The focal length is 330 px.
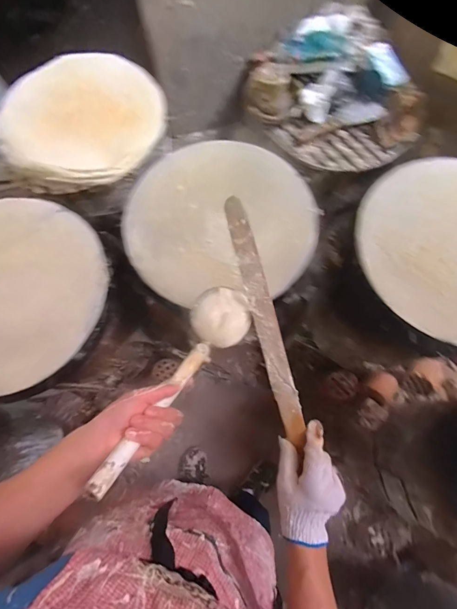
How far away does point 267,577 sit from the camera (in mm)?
564

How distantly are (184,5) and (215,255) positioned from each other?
41.72 inches

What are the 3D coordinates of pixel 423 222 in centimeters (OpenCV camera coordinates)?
(38.4, -16.0, 64.7)

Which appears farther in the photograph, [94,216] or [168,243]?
[94,216]

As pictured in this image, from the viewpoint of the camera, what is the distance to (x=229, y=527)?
1.903 feet

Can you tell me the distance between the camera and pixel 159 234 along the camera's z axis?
0.628 m

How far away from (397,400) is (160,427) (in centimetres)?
97.7

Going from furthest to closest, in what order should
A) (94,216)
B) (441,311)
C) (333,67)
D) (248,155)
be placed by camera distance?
(94,216) > (333,67) > (248,155) > (441,311)

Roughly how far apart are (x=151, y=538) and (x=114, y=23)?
7.232 ft

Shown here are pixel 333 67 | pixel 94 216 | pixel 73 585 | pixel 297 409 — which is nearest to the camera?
pixel 73 585

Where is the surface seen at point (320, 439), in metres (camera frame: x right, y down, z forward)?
(0.122, 0.179, 0.427)

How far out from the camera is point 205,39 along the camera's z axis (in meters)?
1.264

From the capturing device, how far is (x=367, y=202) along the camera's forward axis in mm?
664

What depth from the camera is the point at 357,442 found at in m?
1.219

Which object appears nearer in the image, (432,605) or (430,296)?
(430,296)

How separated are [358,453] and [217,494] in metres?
0.703

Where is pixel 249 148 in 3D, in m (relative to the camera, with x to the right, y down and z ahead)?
(0.042, -0.310, 0.663)

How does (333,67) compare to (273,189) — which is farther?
(333,67)

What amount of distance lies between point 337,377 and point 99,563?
3.040ft

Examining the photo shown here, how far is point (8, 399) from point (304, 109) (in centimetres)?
84.0

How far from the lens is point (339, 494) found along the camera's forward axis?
419mm

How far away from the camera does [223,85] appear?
1.438m

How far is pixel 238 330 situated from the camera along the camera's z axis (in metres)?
0.511
